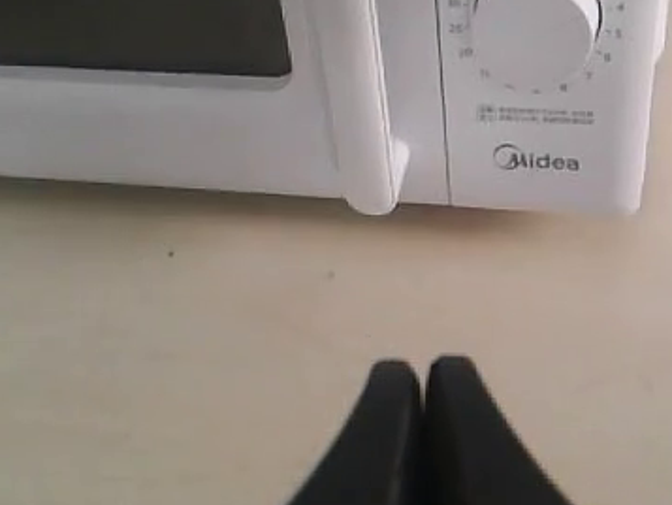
the depth at pixel x=142, y=242 (cm)? Number only.
42.7
What's the depth to pixel x=548, y=424 (cm)? Number only.
31.7
Please estimate how far pixel x=142, y=242 lies from pixel x=270, y=255. Give it in cm. Number only.
6.1
Does pixel x=247, y=370 sit beyond the 80 centimeters mark from the camera? True or false?
false
